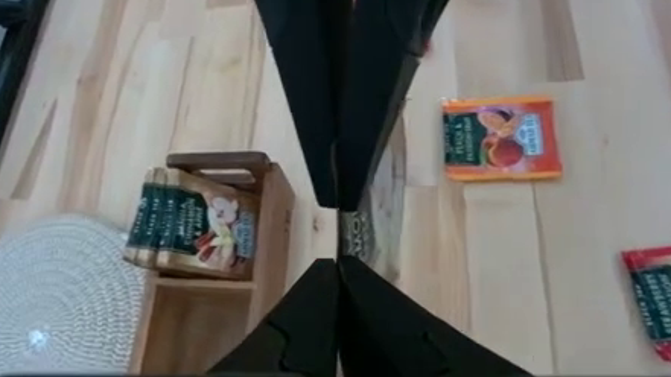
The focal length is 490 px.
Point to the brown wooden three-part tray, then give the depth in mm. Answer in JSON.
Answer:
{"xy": [267, 184], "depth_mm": 317}

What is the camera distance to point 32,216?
392 millimetres

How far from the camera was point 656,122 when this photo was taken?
35.0cm

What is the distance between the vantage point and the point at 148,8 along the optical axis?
47.1 cm

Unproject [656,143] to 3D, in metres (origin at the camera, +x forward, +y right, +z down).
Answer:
(0.344, 0.211, -0.030)

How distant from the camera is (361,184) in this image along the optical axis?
4.05 inches

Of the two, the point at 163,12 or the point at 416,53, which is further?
the point at 163,12

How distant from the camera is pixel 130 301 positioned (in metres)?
0.341

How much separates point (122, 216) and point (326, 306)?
34.4 cm

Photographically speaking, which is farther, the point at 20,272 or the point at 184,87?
the point at 184,87

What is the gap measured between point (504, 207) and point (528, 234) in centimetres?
2.3

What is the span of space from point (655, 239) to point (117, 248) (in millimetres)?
363

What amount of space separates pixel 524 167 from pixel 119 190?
0.308m

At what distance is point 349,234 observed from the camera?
113 mm

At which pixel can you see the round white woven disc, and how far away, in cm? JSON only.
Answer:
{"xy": [32, 329], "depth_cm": 34.4}

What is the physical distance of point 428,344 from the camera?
68 mm

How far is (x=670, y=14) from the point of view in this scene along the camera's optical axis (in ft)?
1.256

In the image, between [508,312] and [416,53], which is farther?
[508,312]

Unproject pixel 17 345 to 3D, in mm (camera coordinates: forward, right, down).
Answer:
(340, -234, 116)
